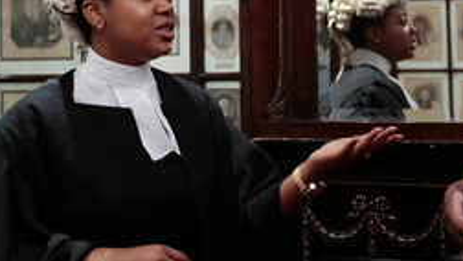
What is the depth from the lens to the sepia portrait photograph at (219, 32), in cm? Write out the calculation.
Edge pixels: (221, 5), (221, 60)
True size across the view ≈ 20.3 cm
Size in pixels = 60 − 5 = 55 px
Focal length ≈ 930 px
Distance = focal length × true size / size in pixels = 930 × 20.3 / 55 = 343.3 cm
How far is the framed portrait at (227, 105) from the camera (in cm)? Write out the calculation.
Edge pixels: (237, 81), (238, 127)
True size across the view ≈ 16.8 cm
Size in pixels = √((238 − 237)² + (127 − 81)²) = 46 px
Distance = focal length × true size / size in pixels = 930 × 16.8 / 46 = 339.7 cm
